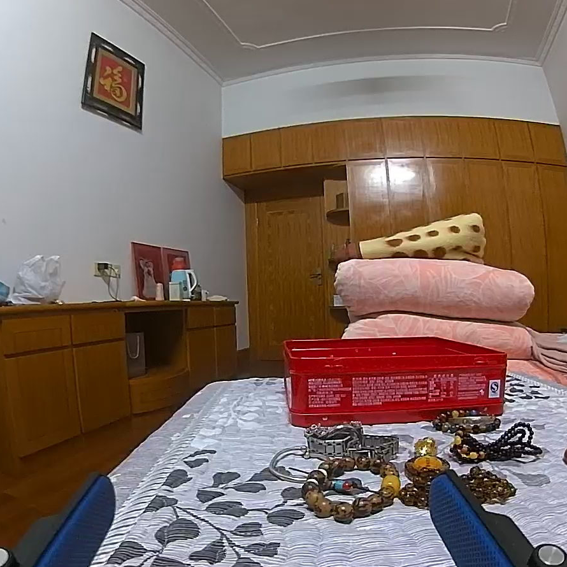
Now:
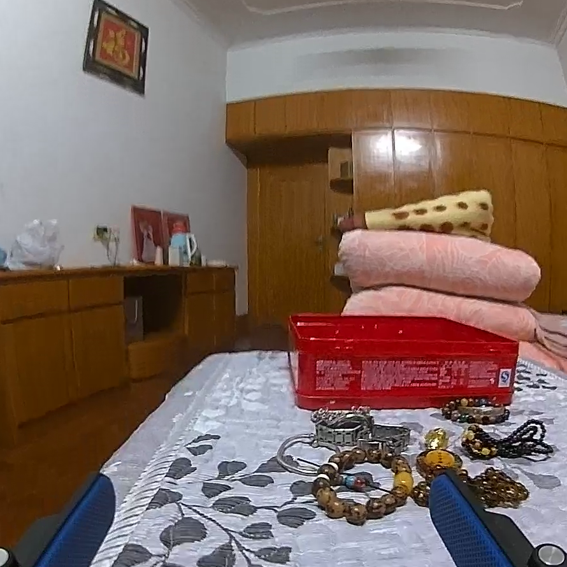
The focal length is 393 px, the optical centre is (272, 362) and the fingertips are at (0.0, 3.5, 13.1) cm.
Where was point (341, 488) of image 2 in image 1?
[331, 492]
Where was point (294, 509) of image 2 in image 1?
[284, 511]
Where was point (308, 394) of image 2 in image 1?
[301, 412]
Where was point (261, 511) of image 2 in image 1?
[252, 513]
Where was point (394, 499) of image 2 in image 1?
[380, 498]
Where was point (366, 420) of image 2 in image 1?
[356, 431]
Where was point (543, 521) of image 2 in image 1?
[530, 514]
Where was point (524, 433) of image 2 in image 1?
[512, 436]
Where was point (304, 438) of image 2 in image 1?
[296, 451]
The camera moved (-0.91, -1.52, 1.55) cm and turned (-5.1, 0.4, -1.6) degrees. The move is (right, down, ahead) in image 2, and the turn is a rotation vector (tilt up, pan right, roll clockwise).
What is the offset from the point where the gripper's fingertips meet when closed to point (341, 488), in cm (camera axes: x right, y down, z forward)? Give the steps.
Same point in image 1: (331, 492)
Lens distortion: small
Without the rotation = (331, 492) rotated by (5.1, -0.4, 1.6) degrees = (324, 456)
Shift in y = 456 − 488 = -32 px
Pixels from centre = 456 − 362 = 94 px
Depth = (focal length × move down − pixels from centre × move ahead) / shift = (393 × (-1.52) − 94 × 1.55) / (-32) = (-597.36 − 145.7) / (-32) = -743.06 / (-32) = 23.2 cm
Right of the camera ≈ 4.3 cm
Down from the camera ≈ 7.9 cm
Offset = (right, down, depth) − fingertips = (4.3, 7.9, 23.2) − (0.0, 3.5, 13.1) = (4.3, 4.4, 10.1) cm
If I closed now, would that point be between the fingertips? no
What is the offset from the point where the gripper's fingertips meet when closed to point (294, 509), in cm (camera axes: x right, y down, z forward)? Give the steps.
Same point in image 1: (284, 511)
Lens distortion: small
Without the rotation = (284, 511) rotated by (5.1, -0.4, 1.6) degrees = (277, 472)
Shift in y = 472 − 509 = -37 px
Pixels from centre = 472 − 362 = 110 px
Depth = (focal length × move down − pixels from centre × move ahead) / shift = (393 × (-1.52) − 110 × 1.55) / (-37) = (-597.36 − 170.5) / (-37) = -767.86 / (-37) = 20.8 cm
Right of the camera ≈ 1.2 cm
Down from the camera ≈ 8.2 cm
Offset = (right, down, depth) − fingertips = (1.2, 8.2, 20.8) − (0.0, 3.5, 13.1) = (1.2, 4.7, 7.7) cm
If I closed now, would that point be between the fingertips? no
